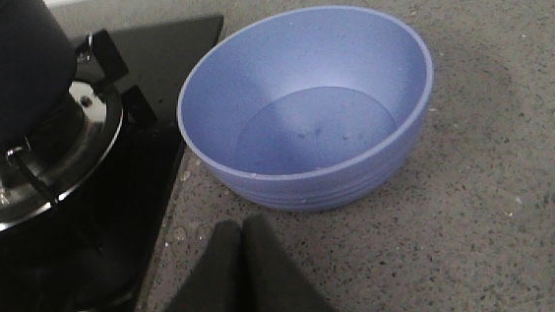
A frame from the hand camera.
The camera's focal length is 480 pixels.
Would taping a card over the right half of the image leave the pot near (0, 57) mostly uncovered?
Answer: Yes
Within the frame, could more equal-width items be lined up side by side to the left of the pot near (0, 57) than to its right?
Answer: No
